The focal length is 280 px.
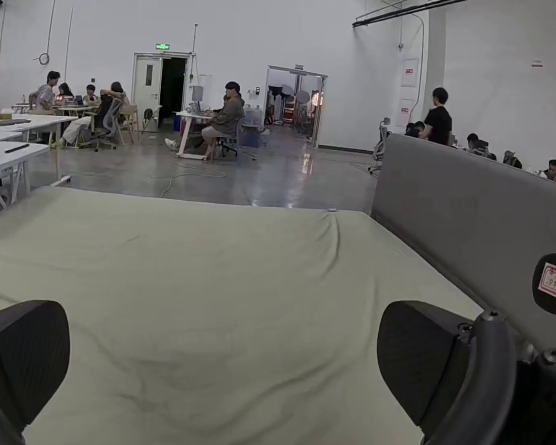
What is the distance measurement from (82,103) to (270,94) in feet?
16.19

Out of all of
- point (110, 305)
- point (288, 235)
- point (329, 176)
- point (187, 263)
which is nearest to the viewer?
point (110, 305)

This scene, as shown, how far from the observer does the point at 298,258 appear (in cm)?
110.0

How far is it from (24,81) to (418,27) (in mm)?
11411

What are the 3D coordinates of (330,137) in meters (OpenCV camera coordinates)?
(1.554, -2.338, 7.582)

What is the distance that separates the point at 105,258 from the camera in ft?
2.70

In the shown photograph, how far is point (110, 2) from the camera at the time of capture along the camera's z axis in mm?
4432

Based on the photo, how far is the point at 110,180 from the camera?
9.364 ft

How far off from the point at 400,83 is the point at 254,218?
801.3 cm

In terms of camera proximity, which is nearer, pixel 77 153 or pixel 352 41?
pixel 77 153

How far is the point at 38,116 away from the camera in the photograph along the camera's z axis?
1.93 meters

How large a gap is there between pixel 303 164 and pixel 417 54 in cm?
504.1

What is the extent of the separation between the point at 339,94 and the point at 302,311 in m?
7.51

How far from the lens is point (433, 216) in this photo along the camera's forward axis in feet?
3.96

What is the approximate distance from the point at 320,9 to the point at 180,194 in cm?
657.8

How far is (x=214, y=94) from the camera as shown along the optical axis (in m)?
6.28

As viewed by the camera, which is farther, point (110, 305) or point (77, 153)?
point (77, 153)

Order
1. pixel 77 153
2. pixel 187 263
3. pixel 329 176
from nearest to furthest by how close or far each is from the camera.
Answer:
pixel 187 263, pixel 77 153, pixel 329 176

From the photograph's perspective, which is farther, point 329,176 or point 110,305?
point 329,176

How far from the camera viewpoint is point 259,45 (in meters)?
6.01

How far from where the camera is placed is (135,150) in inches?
169.62

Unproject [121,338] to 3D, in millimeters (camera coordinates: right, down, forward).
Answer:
(-358, 301, 569)

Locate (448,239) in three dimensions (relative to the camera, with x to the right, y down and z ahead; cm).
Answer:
(76.5, 10.6, 111.3)
